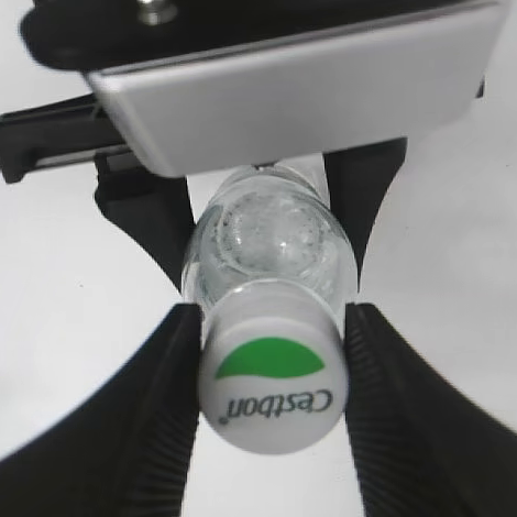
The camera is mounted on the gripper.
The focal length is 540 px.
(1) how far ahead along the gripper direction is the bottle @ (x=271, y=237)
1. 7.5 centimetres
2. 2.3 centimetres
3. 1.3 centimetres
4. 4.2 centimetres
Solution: 4
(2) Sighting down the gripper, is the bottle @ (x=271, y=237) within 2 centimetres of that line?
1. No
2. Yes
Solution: 2
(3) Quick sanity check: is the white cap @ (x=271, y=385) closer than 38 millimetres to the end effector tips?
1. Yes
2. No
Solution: 1
